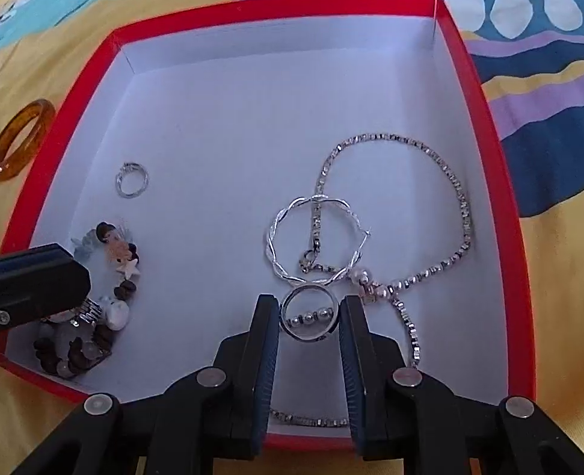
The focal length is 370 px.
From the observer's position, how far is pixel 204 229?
15.8 cm

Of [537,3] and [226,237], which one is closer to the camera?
[226,237]

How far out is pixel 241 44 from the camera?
19.8 centimetres

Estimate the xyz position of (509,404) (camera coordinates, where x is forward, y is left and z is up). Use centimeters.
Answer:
(6.5, -4.6, -3.7)

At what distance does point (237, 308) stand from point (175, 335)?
0.028 meters

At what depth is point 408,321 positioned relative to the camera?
0.126 meters

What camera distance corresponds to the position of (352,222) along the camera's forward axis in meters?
0.148

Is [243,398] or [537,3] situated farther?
[537,3]

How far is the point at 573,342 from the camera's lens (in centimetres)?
10.3

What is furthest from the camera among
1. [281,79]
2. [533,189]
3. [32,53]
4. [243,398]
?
[32,53]

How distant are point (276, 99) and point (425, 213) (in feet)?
0.321

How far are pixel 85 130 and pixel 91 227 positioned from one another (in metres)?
0.059

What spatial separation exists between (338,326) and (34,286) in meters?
0.105

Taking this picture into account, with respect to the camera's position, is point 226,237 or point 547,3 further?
point 547,3

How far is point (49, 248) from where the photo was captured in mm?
121

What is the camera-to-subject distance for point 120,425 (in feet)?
0.219

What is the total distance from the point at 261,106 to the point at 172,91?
62 millimetres

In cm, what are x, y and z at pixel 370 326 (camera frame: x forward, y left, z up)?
(12.9, -2.8, -3.2)

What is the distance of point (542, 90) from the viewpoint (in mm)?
156

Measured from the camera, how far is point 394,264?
137 millimetres

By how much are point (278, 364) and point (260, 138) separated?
105 mm

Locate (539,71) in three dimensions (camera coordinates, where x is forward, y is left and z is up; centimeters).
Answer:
(16.3, -14.3, 9.4)

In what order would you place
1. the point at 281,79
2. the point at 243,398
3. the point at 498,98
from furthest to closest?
the point at 281,79 > the point at 498,98 > the point at 243,398
